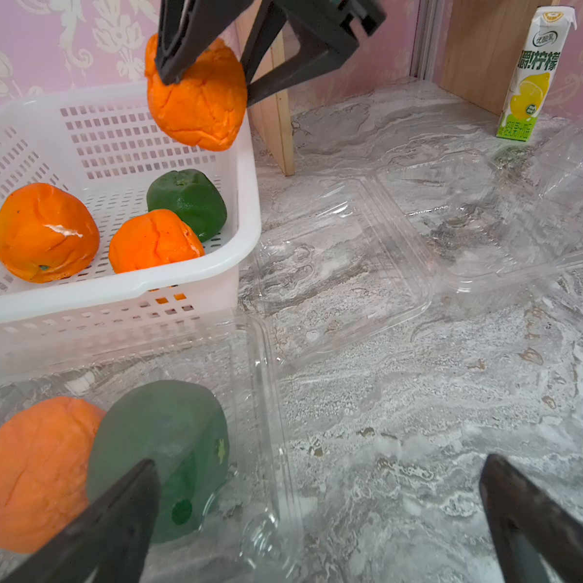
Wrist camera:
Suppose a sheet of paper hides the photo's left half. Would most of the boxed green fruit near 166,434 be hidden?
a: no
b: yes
b: yes
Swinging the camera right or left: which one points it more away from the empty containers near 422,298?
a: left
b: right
a: left
